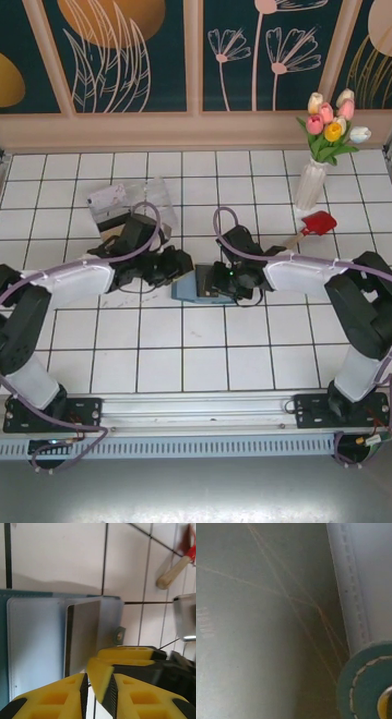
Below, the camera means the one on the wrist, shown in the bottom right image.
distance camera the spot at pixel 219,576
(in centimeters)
8.7 centimeters.
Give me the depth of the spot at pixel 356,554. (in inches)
3.0 inches.
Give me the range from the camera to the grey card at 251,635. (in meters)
0.088 meters.
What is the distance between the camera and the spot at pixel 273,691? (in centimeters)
9.0 centimeters.
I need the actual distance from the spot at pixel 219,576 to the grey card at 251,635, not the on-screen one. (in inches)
0.6 inches.
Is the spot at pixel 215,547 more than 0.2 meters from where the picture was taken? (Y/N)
N.
